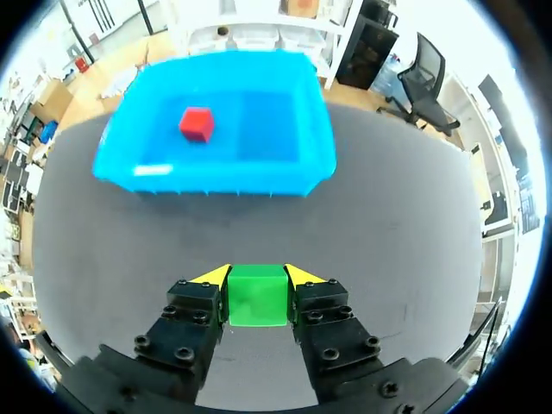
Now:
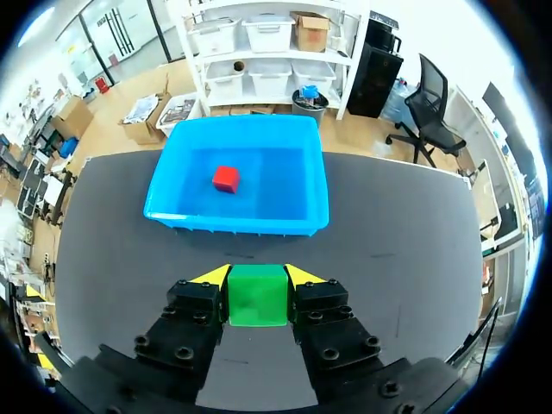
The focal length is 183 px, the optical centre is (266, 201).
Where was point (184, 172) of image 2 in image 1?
[148, 124]
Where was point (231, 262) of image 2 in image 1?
[201, 230]
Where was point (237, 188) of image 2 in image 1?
[210, 136]
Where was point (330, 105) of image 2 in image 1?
[318, 73]
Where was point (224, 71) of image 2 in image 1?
[207, 37]
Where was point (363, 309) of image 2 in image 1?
[370, 289]
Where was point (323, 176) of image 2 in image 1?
[323, 111]
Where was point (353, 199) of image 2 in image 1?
[354, 153]
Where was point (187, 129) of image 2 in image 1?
[154, 71]
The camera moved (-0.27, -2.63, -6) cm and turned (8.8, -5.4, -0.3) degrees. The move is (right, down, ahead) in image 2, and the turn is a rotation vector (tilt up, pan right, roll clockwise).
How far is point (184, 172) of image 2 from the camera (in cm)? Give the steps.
Match in image 1: (148, 124)
Lens distortion: too large to triangulate
Depth ≈ 29.0 cm
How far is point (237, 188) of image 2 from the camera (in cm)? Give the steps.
Match in image 1: (210, 136)
Lens distortion: too large to triangulate
Depth ≈ 27.9 cm
